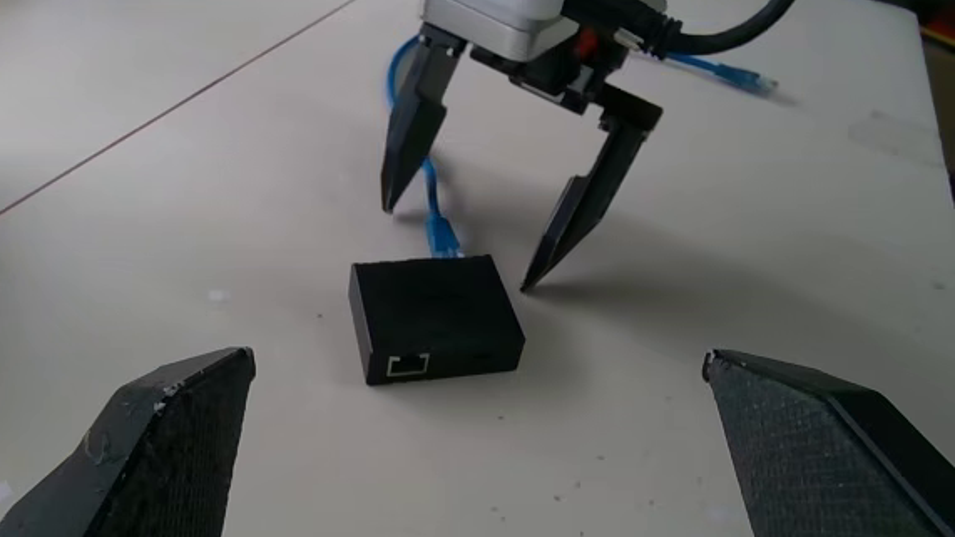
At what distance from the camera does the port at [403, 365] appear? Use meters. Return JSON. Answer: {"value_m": 0.231}
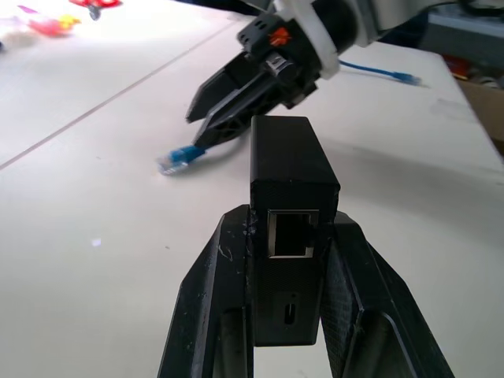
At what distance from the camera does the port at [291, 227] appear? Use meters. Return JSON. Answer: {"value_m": 0.077}
